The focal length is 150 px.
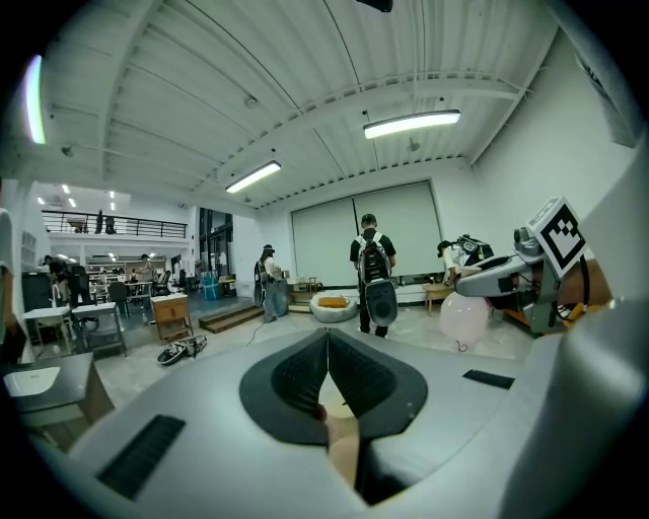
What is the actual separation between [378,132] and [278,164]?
1.465 metres

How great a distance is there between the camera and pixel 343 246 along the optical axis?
12.296ft

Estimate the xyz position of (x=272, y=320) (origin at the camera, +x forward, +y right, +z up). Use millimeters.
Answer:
(3101, -1154, -1382)

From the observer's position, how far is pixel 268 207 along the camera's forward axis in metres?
4.394

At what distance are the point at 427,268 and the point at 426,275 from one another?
0.585 feet

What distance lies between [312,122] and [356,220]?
7.858 feet

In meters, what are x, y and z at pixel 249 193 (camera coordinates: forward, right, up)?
(3.431, -1.875, 1.611)

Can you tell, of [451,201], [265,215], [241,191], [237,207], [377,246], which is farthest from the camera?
[265,215]

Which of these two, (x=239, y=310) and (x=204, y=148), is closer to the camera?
(x=204, y=148)

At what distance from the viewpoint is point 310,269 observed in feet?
13.498

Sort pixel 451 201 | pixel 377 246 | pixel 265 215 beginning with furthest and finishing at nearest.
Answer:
pixel 265 215 → pixel 451 201 → pixel 377 246

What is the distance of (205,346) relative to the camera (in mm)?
1894

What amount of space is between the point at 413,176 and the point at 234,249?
19.321 feet

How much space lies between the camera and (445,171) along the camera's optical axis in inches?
100.63

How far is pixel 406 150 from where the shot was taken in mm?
2381

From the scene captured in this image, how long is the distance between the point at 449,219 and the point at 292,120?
3.344 m

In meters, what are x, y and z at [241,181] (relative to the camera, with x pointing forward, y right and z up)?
(2.274, -1.423, 1.295)

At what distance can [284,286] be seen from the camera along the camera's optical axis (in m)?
3.655

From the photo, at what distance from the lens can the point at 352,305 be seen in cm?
297.1

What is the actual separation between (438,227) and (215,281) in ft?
21.851

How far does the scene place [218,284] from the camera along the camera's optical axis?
4.756 metres

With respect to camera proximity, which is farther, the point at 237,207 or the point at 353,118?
the point at 237,207

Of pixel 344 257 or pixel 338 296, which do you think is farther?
pixel 344 257
